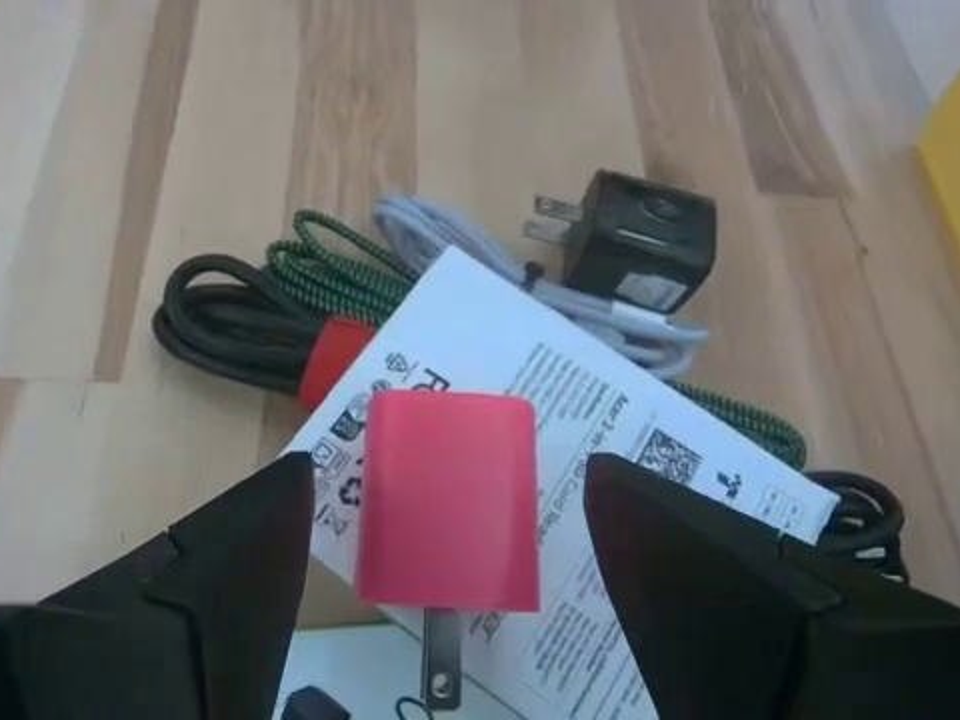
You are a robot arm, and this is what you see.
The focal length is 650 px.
Input: To be at the red-pink plug block at pixel (449, 503), must the black charger go farther from the camera or closer to it?
[A] farther
[B] closer
Output: [B] closer
Input: With the black charger as the fixed target, is the red-pink plug block at pixel (449, 503) moved down or up in the image?
[A] up
[B] down
Output: [A] up
Input: Is the red-pink plug block at pixel (449, 503) on the right-hand or left-hand side of the white printed box at pixel (599, 429) in this picture?
[A] right
[B] left
Output: [B] left
